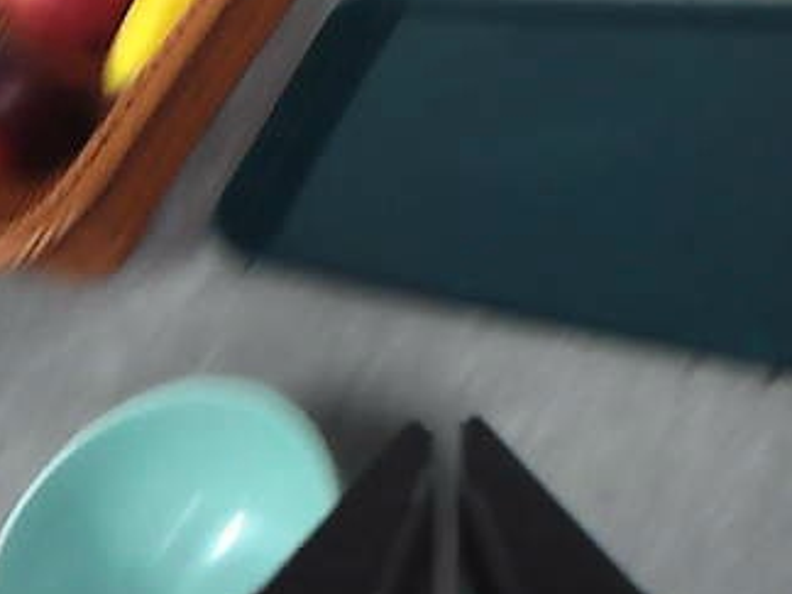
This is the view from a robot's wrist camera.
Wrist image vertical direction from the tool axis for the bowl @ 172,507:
down
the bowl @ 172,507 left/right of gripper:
left
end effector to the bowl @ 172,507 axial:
201 mm
